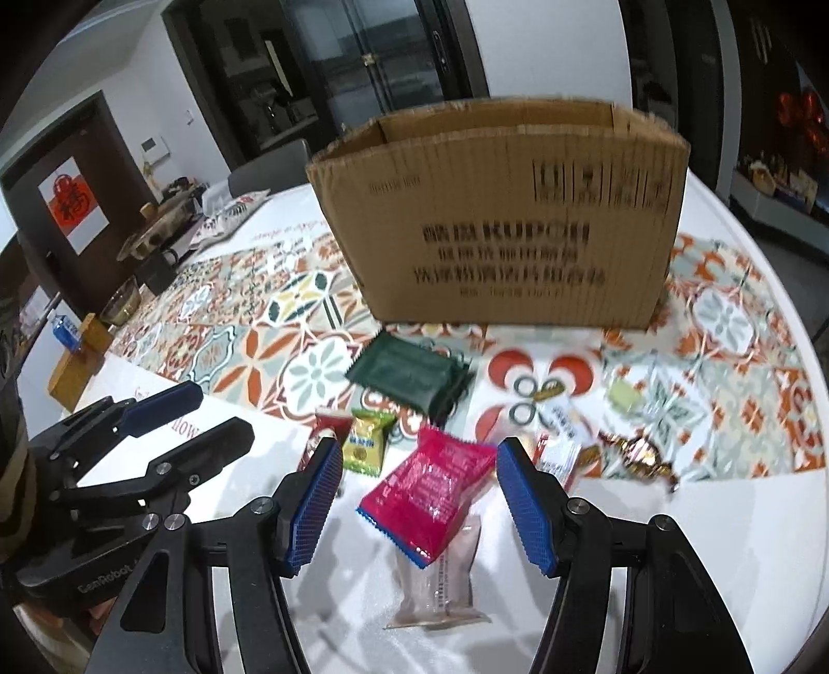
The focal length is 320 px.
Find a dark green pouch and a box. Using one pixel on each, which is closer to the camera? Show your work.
Dark green pouch: at (421, 380), depth ≈ 22.3 cm
Box: at (513, 209), depth ≈ 16.1 cm
Depths: 16.1 < 22.3
Closer: box
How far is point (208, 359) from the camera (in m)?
0.335
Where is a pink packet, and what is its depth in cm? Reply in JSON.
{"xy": [418, 506], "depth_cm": 15.4}
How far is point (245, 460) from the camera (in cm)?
23.0
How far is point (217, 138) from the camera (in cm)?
129.5
